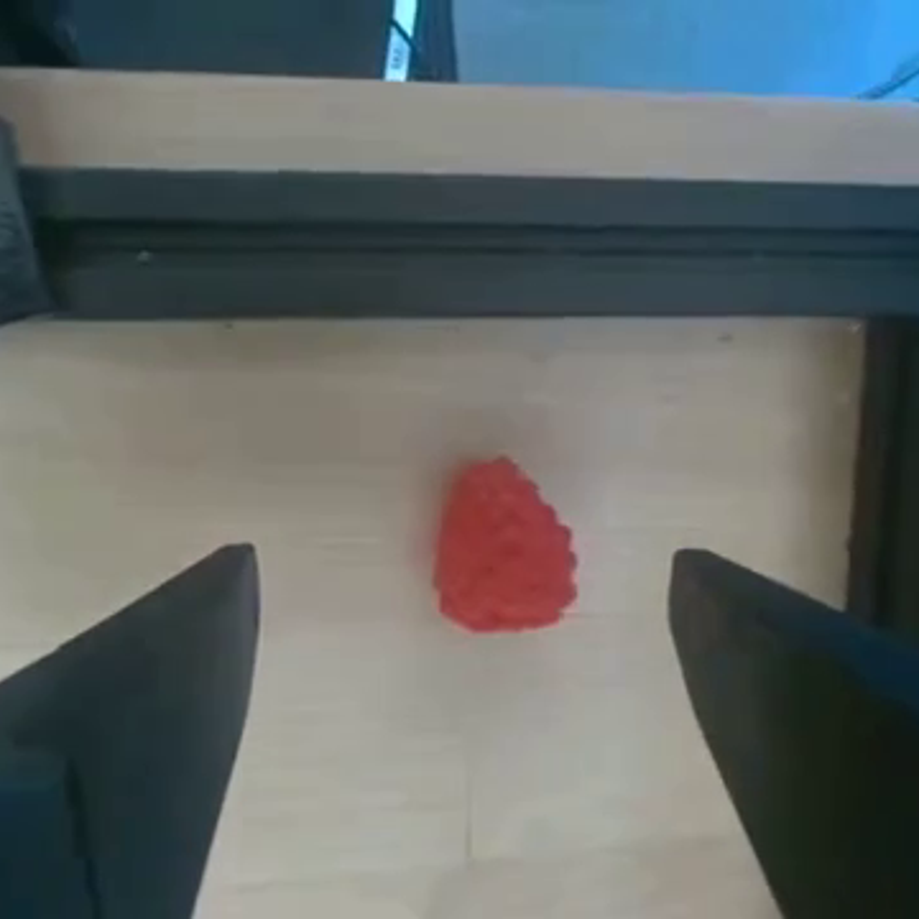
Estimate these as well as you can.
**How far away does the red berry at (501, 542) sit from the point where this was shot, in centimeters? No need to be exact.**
13 cm.

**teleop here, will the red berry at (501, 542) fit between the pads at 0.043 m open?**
Yes.

